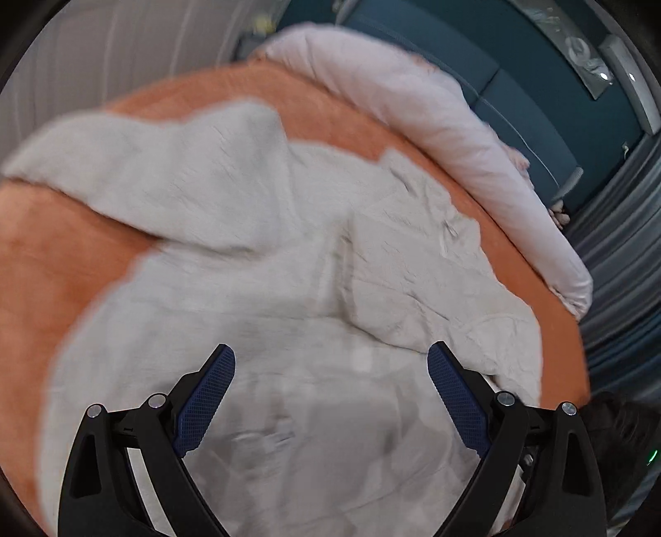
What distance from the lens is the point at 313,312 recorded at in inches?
7.59

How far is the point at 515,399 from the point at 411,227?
0.930 ft

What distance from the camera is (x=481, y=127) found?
0.579 metres

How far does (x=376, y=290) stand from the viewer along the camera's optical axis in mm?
237

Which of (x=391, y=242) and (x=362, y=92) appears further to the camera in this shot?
(x=362, y=92)

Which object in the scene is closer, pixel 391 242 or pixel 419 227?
pixel 391 242

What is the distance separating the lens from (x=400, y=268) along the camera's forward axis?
0.888 feet

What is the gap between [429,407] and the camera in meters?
0.176

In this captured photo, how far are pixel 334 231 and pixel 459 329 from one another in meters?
0.180

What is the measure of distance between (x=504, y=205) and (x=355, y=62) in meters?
0.604

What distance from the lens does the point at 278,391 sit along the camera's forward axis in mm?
146

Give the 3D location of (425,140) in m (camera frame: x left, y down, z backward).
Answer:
(-0.266, -0.391, -0.625)

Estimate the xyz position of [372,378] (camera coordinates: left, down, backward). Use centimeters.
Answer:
(-2.9, 7.6, -17.8)

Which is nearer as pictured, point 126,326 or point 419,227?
point 126,326

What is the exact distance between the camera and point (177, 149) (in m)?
0.190

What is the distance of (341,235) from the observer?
258 millimetres

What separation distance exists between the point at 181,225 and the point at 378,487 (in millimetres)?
234
